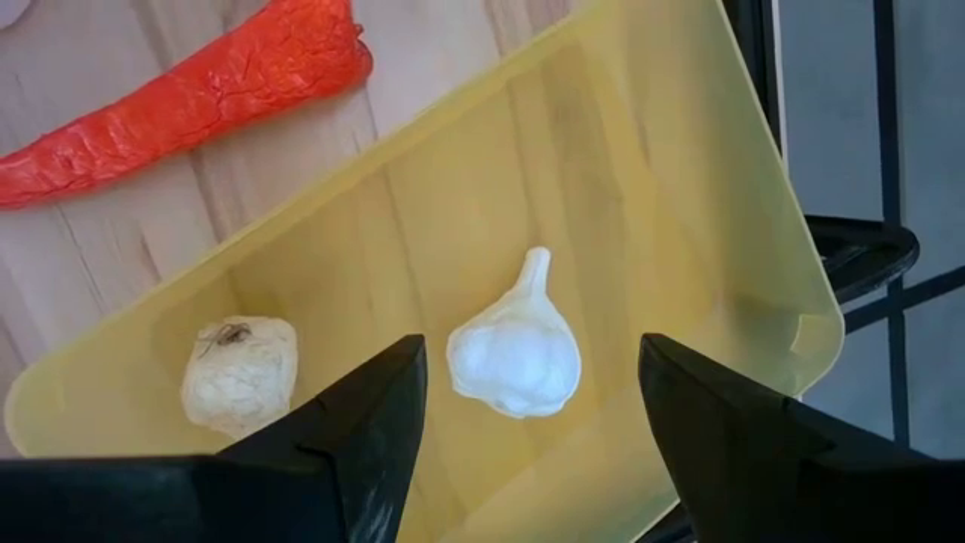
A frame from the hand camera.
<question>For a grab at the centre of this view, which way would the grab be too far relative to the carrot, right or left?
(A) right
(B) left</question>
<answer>(A) right</answer>
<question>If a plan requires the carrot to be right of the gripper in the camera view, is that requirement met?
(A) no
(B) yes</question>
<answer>(A) no</answer>
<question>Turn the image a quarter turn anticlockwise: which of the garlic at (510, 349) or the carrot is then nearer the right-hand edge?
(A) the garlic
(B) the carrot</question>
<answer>(A) the garlic</answer>
